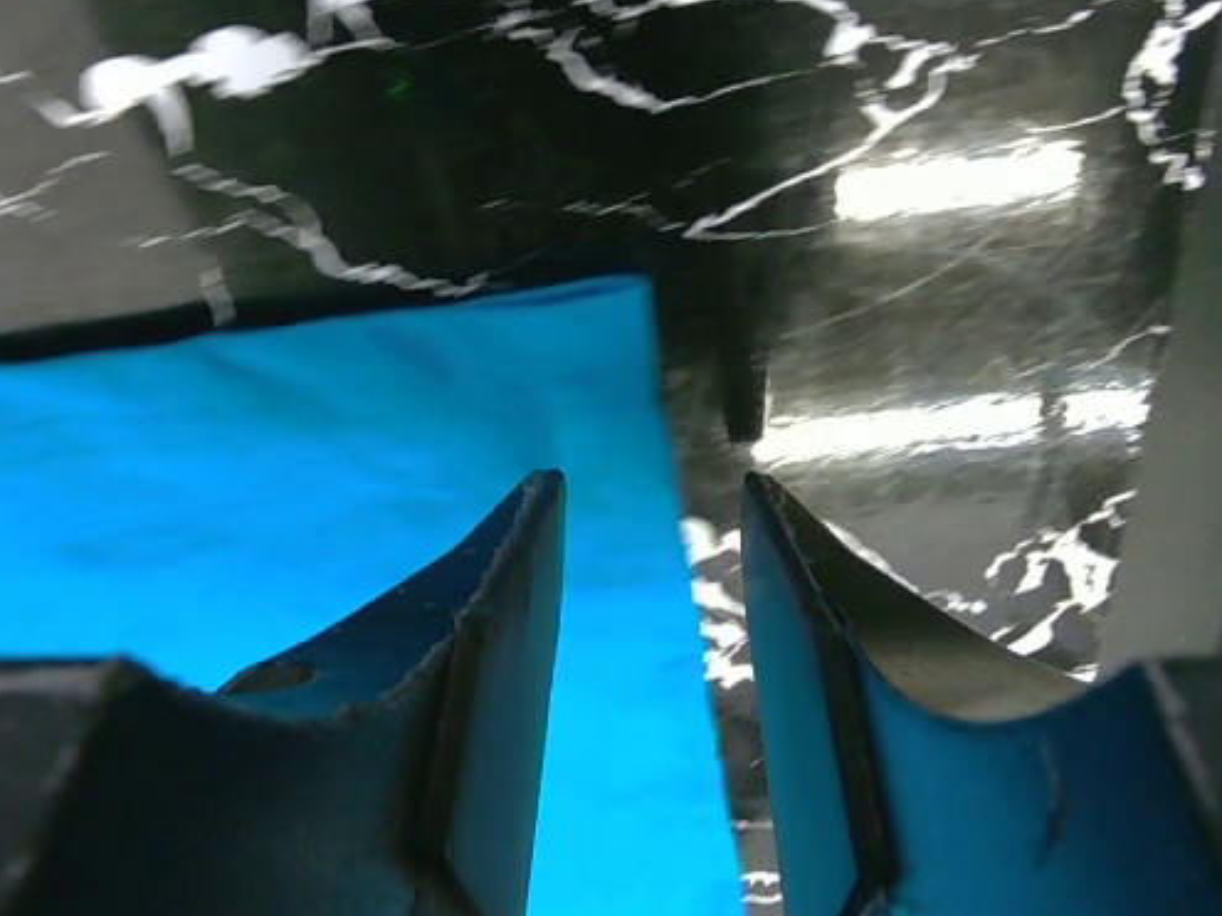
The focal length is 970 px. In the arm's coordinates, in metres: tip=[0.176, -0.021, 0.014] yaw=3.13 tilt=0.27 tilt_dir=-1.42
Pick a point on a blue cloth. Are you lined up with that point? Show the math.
Blue cloth: pixel (188, 502)
Spot straight below the gripper: (652, 467)
Gap right in the picture ≈ -0.079 m
Gap up in the picture ≈ -0.008 m
Picture right, in the arm's axes = (cos(yaw), sin(yaw)) = (cos(3.13), sin(3.13)) = (-1.000, 0.012)
Picture up, in the arm's axes = (-sin(yaw), cos(yaw)) = (-0.012, -1.000)
Move = gap right × picture right + gap up × picture up = -0.079 × (-1.000, 0.012) + (-0.008) × (-0.012, -1.000) = (0.079, 0.007) m
Goal = tip + move = (0.176, -0.021) + (0.079, 0.007) = (0.255, -0.014) m
Length of the move = √(0.079² + 0.007²) = 0.079 m
Lined up (within 0.02 m)? 0.079 ≥ 0.02, so no
